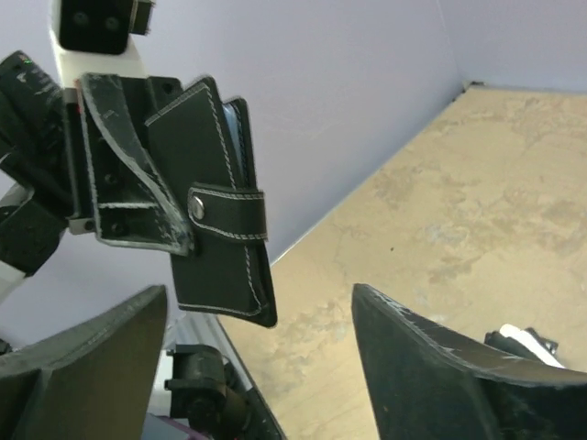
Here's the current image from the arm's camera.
Let me check the distance from the spot at (293, 37) to the spot at (56, 396). I need it in millimetres. A rough figure will do.
733
closest to cam between the spot at (428, 305) and the spot at (293, 37)?
spot at (428, 305)
Please tell me whether the spot at (271, 333) or the spot at (494, 291) is farther from the camera.
spot at (271, 333)
What's the additional depth of the spot at (52, 216) compared with the spot at (168, 240), in millimetres? A rough figure will do.
106
Say the depth of the spot at (56, 396). I need it in millimetres. A rough figure will do.
66
So how far is the spot at (52, 216) from the spot at (494, 291), in millimetres? A rough figure will do.
501
How much is the distance from the spot at (271, 333) to the spot at (428, 305), in millimetres? A rough figure will do.
252
